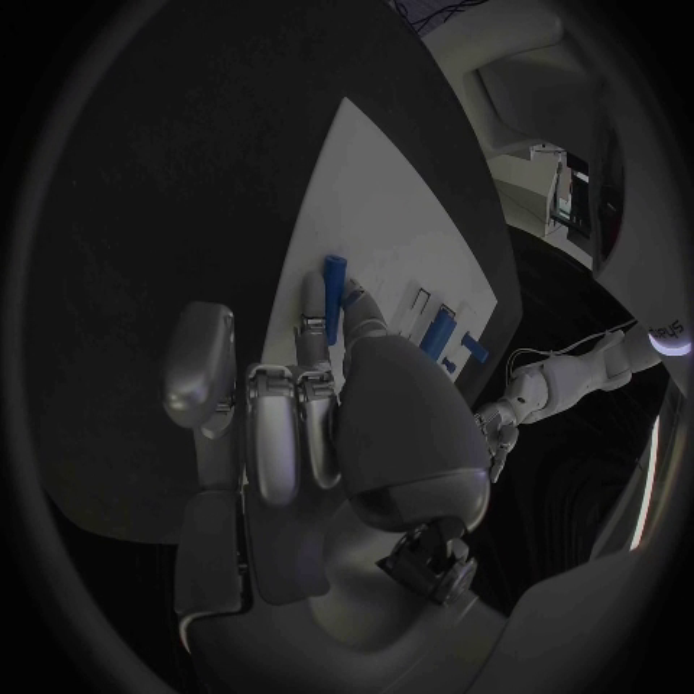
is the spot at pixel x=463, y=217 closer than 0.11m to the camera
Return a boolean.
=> False
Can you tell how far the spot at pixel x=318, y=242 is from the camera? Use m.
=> It's about 0.120m away.
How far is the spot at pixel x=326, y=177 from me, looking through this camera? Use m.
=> 0.102m from the camera.
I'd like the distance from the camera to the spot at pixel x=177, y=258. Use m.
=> Somewhere near 0.085m.
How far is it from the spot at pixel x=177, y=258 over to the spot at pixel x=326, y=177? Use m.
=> Estimated: 0.098m.
